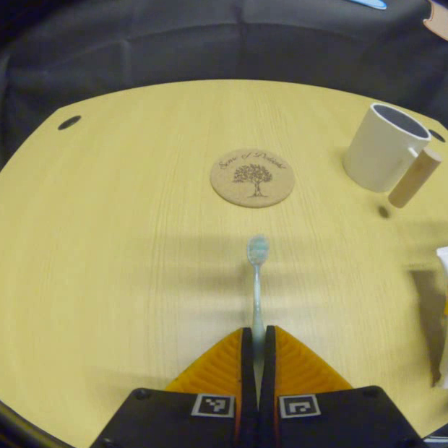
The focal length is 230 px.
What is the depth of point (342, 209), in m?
0.239
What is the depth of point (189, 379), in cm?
8.1
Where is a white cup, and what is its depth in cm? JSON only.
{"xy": [392, 139], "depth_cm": 18.7}
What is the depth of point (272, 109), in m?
0.335
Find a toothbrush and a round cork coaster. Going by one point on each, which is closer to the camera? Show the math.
Toothbrush: pixel (256, 249), depth ≈ 17.6 cm
Round cork coaster: pixel (250, 173), depth ≈ 24.9 cm
Compare the depths: 17.6 < 24.9
Closer: toothbrush
